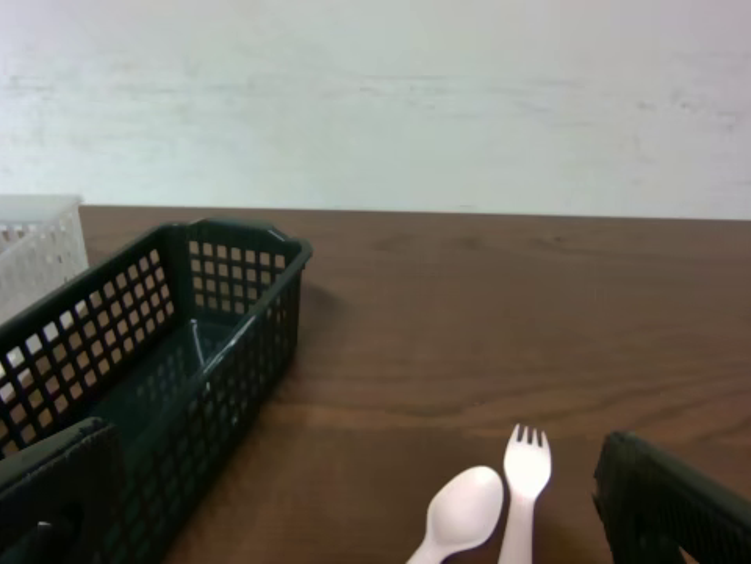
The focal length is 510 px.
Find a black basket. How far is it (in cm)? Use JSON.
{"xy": [152, 347], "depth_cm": 38.5}
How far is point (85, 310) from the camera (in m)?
0.333
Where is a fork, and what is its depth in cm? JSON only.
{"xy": [528, 448], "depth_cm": 29.9}
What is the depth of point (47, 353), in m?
0.302
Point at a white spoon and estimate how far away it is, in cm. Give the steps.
Location: (465, 506)
Endpoints: (428, 507), (491, 531)
Apparent span = sqrt((491 - 428)^2 + (531 - 507)^2) = 67 px
Real span: about 3.3 cm
Depth = focal length * real span / apparent span = 510 * 3.3 / 67 = 25.1 cm
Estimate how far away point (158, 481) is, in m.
0.221
